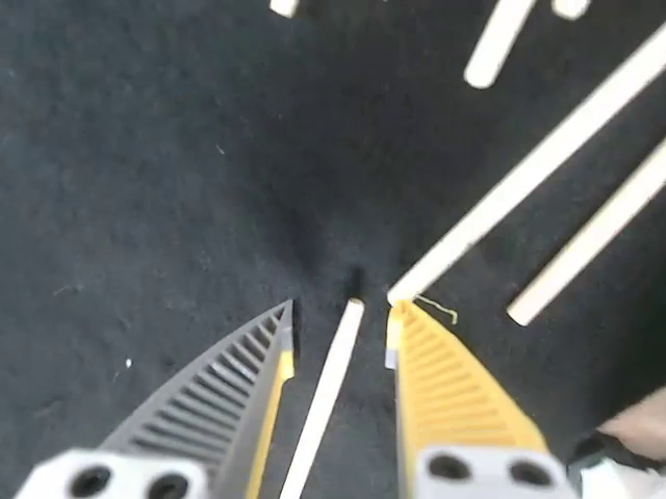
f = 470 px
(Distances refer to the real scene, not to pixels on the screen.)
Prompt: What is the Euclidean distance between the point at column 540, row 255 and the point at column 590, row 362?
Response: 3.8cm

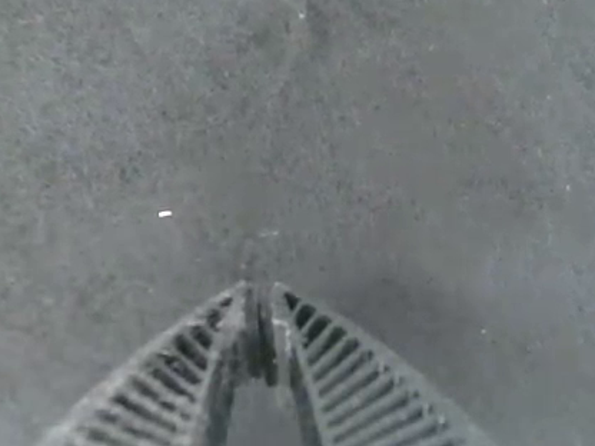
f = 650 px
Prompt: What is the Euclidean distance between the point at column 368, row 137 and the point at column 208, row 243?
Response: 4.4cm

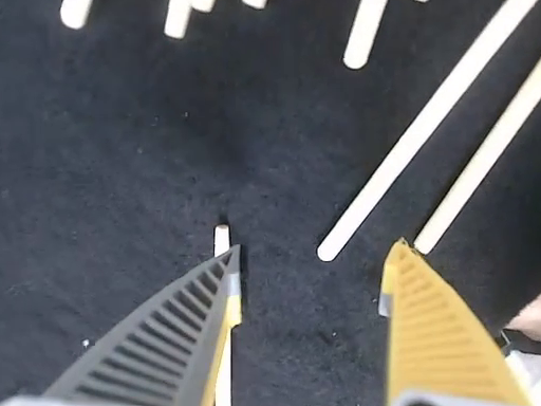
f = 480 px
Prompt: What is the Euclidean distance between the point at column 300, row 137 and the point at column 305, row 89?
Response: 1.4cm

